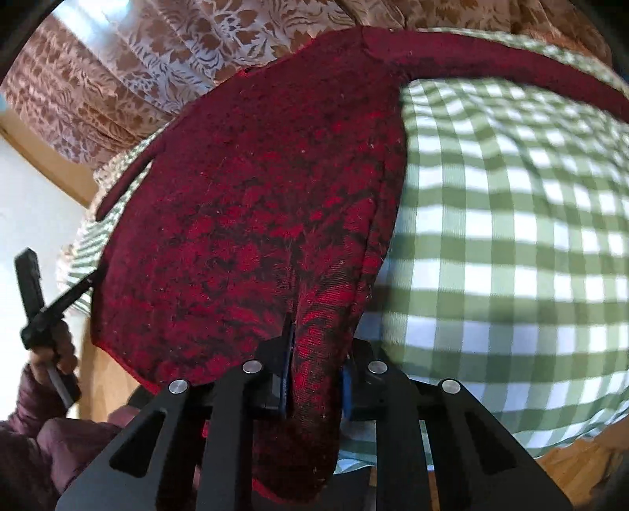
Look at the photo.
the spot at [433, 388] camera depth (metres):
0.07
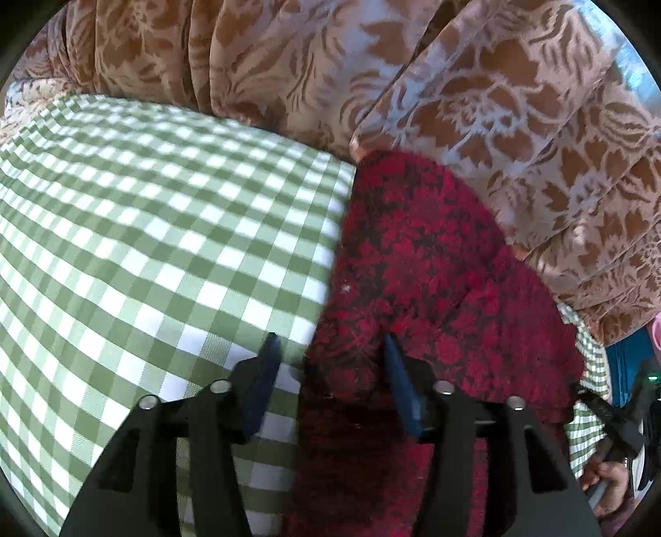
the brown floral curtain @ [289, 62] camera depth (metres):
0.19
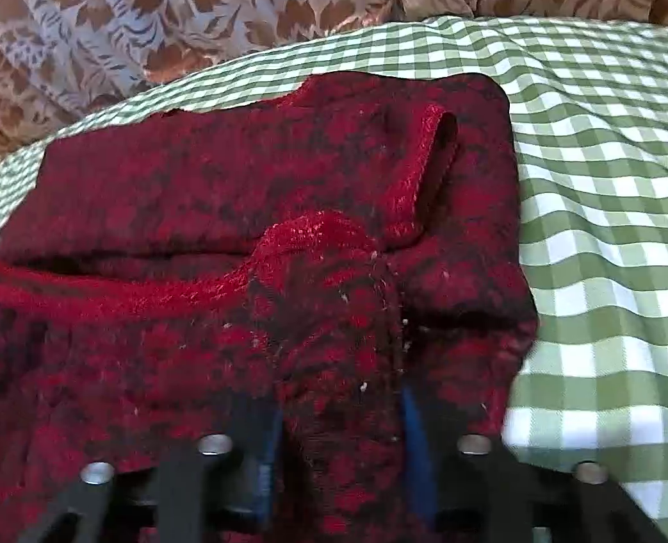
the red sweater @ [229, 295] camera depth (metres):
0.15
